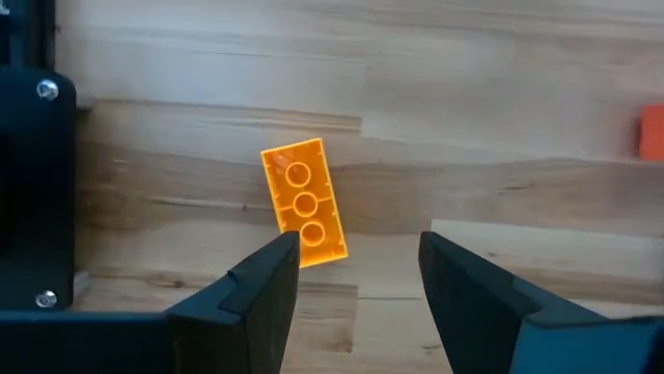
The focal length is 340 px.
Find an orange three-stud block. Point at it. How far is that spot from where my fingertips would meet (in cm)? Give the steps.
Where the fingertips would meet: pixel (365, 249), depth ≈ 11.0 cm
Orange three-stud block: pixel (304, 203), depth ≈ 17.1 cm
Forward = object depth - fingertip depth = 17.1 - 11.0 = 6.1 cm
Right of the fingertips ≈ -2.5 cm
Down from the fingertips ≈ -1.3 cm
Total distance = √(forward² + right² + down²) = √(6.1² + (-2.5)² + (-1.3)²) = 6.7 cm
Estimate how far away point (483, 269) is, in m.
0.079
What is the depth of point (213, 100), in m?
0.190
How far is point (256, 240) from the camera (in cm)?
20.0
